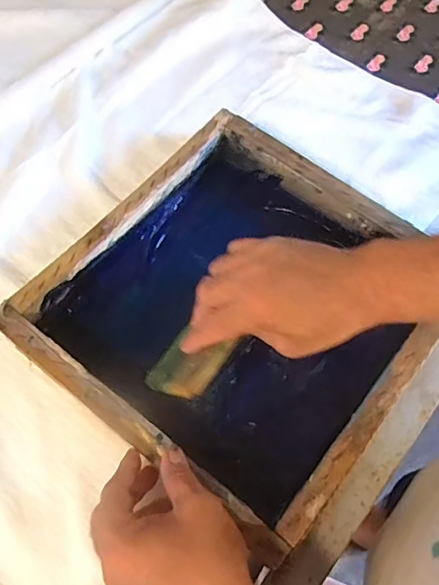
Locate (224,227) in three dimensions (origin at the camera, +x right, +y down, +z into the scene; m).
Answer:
(0.006, -0.071, 0.545)

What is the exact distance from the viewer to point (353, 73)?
0.649 m

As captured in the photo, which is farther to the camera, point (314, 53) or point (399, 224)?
point (314, 53)

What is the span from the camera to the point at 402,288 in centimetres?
34.0

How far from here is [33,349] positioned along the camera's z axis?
43.5 cm

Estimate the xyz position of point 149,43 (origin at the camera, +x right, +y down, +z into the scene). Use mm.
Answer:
(-91, -327, 668)

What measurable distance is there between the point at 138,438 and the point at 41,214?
294 mm

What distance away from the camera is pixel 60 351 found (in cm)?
42.9

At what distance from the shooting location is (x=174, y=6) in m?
0.714

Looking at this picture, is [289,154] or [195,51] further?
[195,51]

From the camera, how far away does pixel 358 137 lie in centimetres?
59.1

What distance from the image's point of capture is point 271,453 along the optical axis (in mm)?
428

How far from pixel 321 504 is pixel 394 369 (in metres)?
0.133

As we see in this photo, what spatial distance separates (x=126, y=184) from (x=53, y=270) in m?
0.154

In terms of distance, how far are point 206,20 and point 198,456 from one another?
1.861ft

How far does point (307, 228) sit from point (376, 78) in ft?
0.851

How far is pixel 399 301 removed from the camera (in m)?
0.341

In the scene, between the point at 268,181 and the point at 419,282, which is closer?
the point at 419,282

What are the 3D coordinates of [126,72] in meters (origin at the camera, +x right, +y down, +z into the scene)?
(-0.119, -0.285, 0.657)

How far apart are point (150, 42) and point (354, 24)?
287mm

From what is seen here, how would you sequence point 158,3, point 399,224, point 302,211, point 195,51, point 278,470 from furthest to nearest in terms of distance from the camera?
point 158,3
point 195,51
point 302,211
point 399,224
point 278,470

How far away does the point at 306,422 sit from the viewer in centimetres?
44.1

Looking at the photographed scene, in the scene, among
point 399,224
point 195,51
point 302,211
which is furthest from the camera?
point 195,51
